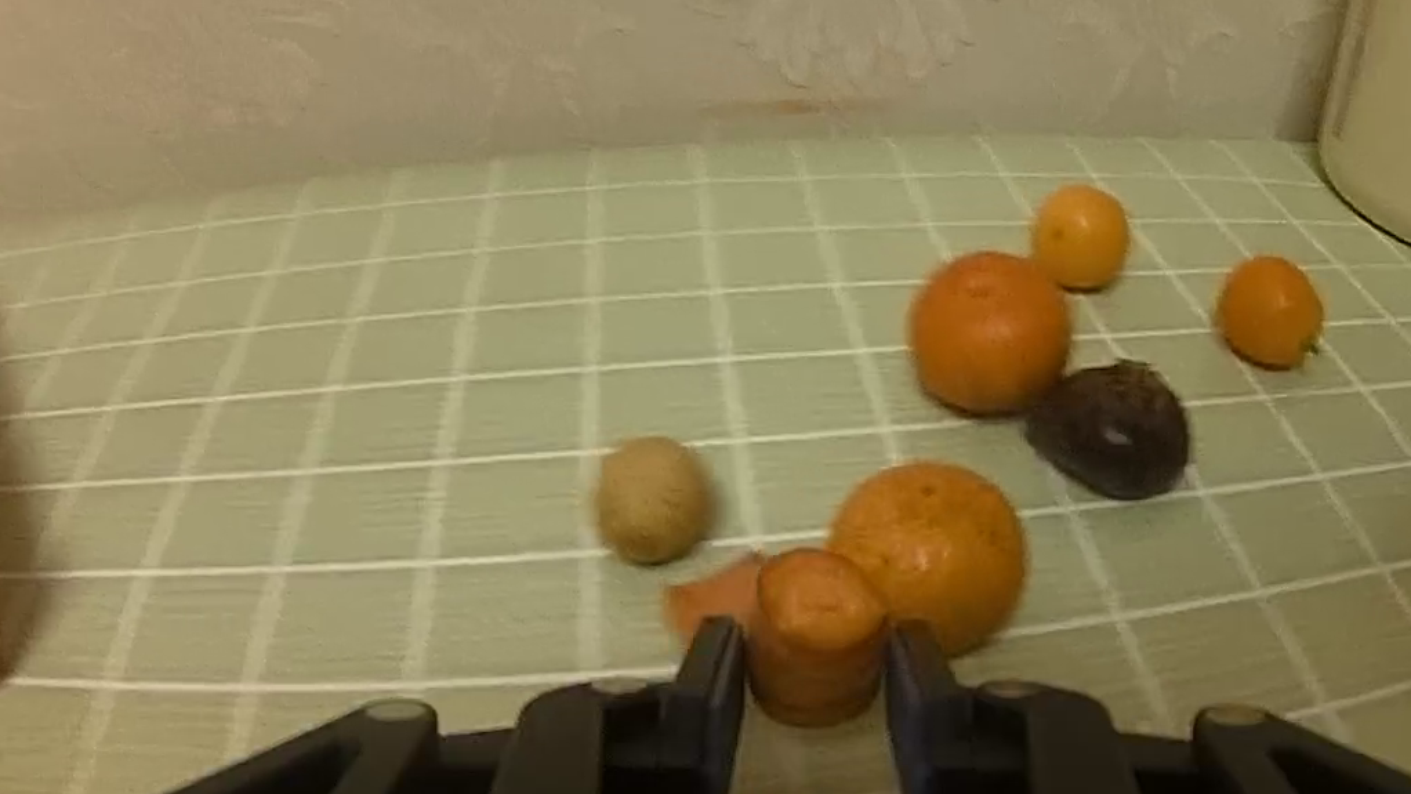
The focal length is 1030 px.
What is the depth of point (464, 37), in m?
0.369
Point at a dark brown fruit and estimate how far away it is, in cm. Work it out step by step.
Pixel: (1117, 430)
Endpoints: (1063, 378), (1171, 487)
Apparent size = √((1171 − 1063)² + (487 − 378)²) = 153 px
True size ≈ 3.8 cm
Depth = focal length × true size / apparent size = 1030 × 3.8 / 153 = 25.6 cm
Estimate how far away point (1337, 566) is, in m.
0.229
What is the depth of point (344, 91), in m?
0.370
